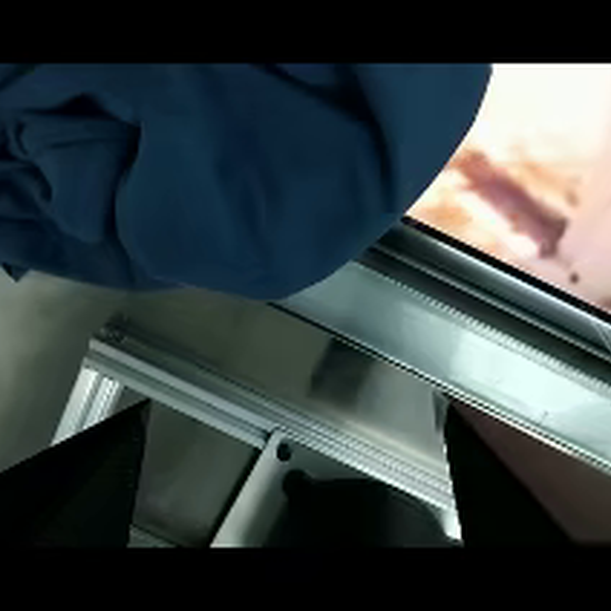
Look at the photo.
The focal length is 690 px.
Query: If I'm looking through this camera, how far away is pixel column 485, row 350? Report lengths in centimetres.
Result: 40.2 centimetres
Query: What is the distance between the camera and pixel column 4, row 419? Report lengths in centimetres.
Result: 48.3 centimetres
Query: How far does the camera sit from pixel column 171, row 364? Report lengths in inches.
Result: 17.4 inches
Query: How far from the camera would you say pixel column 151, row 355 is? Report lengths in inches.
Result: 17.5 inches
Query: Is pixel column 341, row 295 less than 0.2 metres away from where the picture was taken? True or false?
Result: false
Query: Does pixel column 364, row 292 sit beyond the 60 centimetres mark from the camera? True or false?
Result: false
